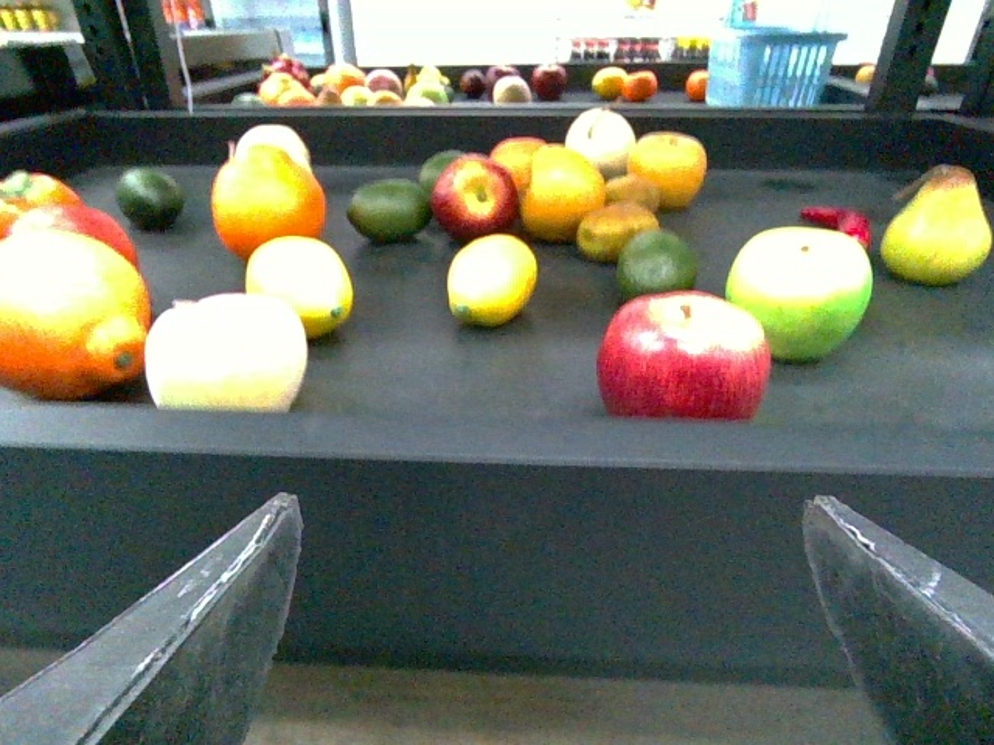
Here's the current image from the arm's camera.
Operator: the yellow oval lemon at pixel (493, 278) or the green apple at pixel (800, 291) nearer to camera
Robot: the green apple
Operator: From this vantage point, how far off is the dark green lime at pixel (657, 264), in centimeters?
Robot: 45.3 cm
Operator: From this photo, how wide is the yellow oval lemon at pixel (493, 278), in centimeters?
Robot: 6.5 cm
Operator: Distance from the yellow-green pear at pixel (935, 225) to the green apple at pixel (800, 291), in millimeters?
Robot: 218 mm
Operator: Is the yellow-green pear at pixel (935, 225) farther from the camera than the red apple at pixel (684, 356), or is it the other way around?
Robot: the yellow-green pear
